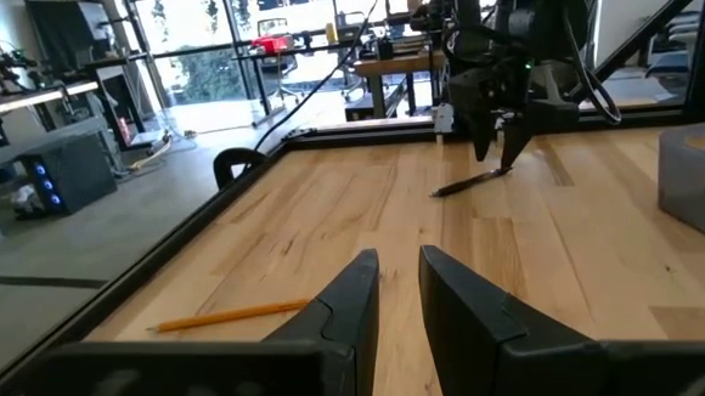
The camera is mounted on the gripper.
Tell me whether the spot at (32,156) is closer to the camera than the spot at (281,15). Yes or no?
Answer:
yes
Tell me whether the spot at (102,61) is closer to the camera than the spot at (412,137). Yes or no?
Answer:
no
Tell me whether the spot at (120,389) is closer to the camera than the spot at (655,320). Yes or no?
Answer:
yes
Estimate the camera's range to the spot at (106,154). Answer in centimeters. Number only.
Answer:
350
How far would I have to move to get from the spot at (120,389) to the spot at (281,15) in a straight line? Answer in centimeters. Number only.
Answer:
409
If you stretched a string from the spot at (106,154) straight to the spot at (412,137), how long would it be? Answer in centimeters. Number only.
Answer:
359
